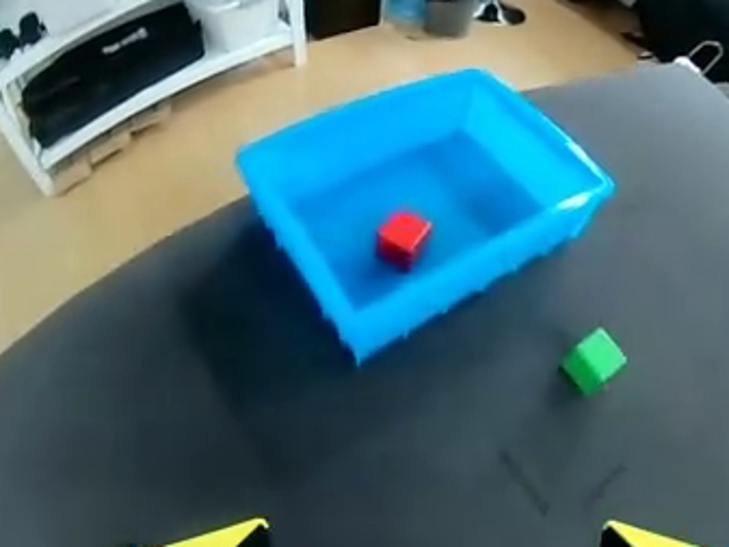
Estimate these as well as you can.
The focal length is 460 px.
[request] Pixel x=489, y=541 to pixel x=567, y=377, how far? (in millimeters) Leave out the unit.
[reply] 129
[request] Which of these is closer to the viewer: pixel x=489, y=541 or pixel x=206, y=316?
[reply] pixel x=489, y=541
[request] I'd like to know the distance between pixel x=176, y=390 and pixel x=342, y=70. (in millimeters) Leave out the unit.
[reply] 1650
